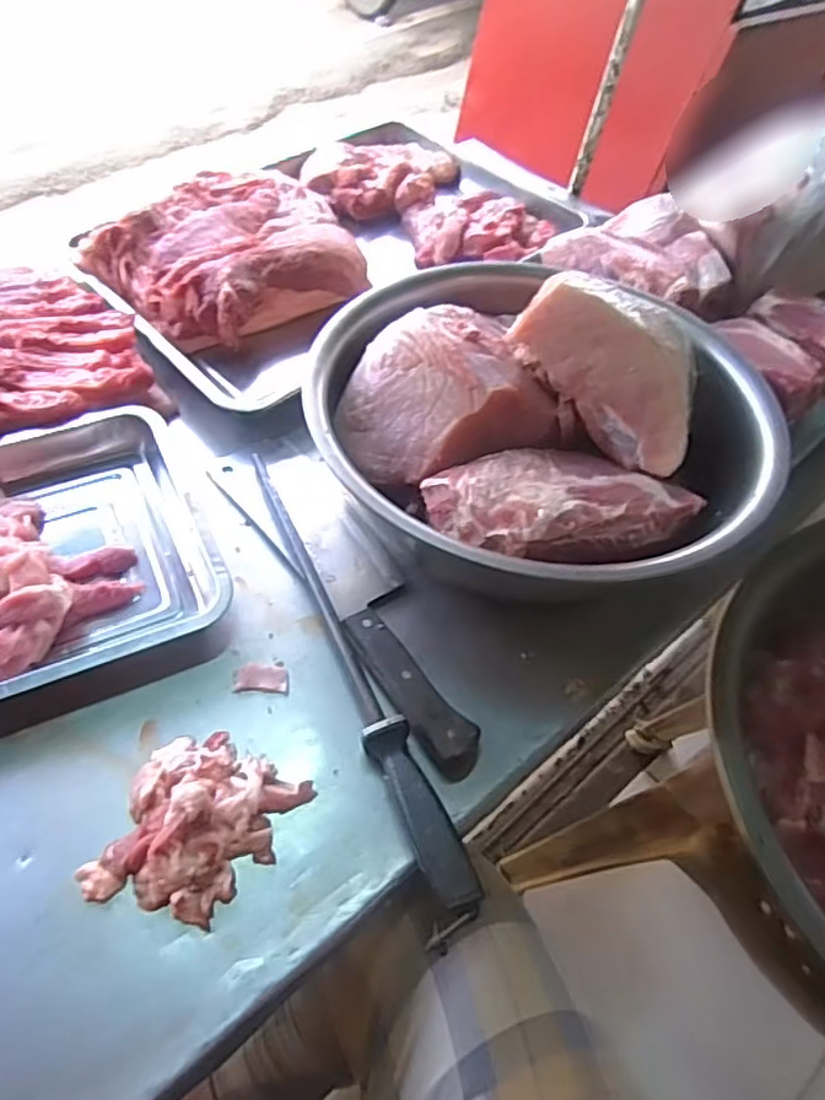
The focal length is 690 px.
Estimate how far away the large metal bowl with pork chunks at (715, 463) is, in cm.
56.3
